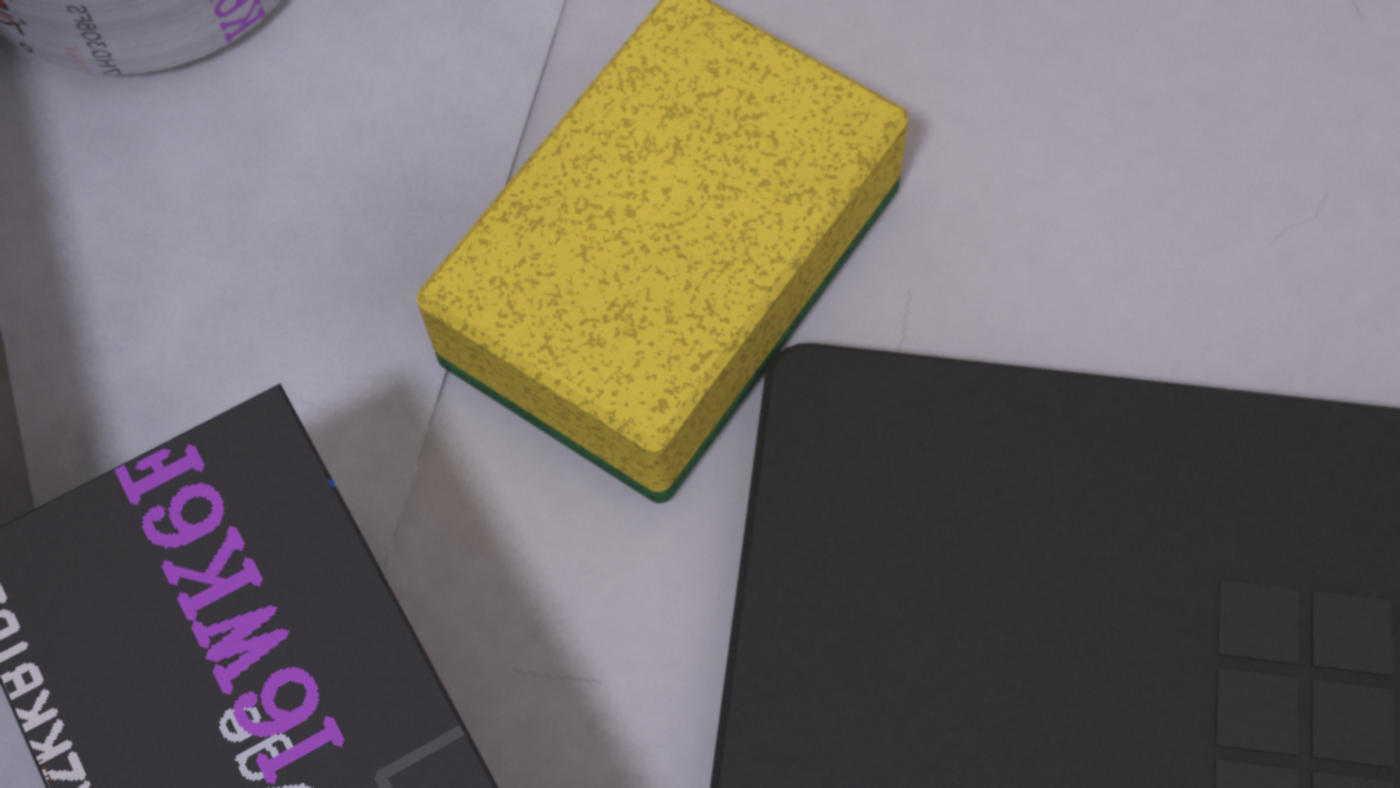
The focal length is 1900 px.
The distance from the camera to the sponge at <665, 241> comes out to 41 centimeters.
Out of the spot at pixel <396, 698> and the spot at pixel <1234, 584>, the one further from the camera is the spot at pixel <1234, 584>.
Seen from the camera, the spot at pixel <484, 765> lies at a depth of 33 centimeters.
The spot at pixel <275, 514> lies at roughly 34 centimeters from the camera.
